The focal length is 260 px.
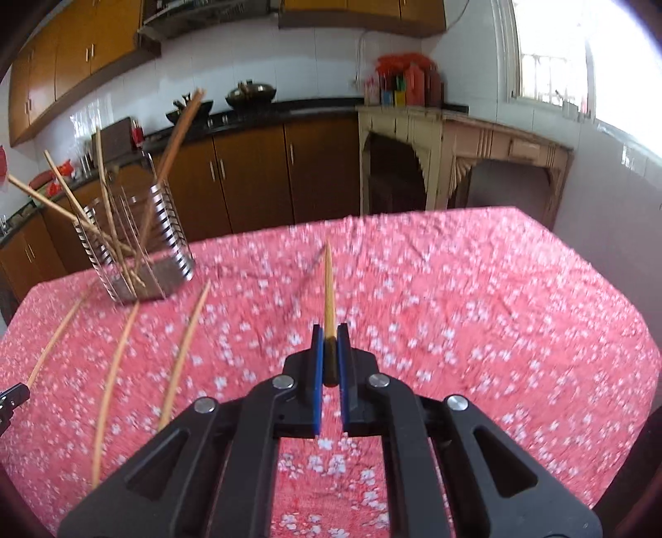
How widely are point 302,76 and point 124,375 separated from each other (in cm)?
186.7

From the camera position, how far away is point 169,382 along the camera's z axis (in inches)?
6.74

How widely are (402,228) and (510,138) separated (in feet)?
1.966

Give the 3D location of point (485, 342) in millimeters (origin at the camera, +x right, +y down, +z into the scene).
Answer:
(143, 67, 195)

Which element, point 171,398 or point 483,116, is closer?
point 171,398

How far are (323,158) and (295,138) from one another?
18.6cm

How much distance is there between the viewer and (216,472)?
5.0cm

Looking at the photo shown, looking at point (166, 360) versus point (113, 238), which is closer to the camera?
point (166, 360)

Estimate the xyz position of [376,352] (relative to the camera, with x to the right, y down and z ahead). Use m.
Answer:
(0.038, 0.068, 0.200)

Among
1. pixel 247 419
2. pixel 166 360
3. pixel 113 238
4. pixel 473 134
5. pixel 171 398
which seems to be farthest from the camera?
pixel 473 134

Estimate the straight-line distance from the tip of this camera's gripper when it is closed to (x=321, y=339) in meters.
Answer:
0.022

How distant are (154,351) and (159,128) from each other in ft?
6.085

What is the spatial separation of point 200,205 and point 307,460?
1.386 metres

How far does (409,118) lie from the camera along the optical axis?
0.661 m

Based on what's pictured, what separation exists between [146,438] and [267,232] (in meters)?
0.311

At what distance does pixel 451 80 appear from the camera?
121.4 centimetres

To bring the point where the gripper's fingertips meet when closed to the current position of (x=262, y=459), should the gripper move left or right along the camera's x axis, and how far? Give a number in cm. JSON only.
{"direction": "left", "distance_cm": 1.7}

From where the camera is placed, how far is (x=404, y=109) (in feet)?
2.190

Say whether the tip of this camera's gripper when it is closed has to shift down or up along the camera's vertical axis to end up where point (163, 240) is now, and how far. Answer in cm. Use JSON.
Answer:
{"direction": "up", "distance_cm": 6.9}

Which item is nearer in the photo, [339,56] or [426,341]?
[426,341]

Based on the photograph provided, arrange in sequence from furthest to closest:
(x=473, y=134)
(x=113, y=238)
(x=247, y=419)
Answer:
(x=473, y=134) → (x=113, y=238) → (x=247, y=419)

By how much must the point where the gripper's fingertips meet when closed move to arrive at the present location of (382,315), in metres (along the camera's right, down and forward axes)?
(0.048, 0.007, 0.105)

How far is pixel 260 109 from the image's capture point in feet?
4.036

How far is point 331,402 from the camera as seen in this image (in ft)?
0.545

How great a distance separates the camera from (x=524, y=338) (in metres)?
0.191

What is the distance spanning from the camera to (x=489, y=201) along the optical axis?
1271mm

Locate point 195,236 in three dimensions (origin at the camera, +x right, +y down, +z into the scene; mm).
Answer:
(-786, -198, 1327)
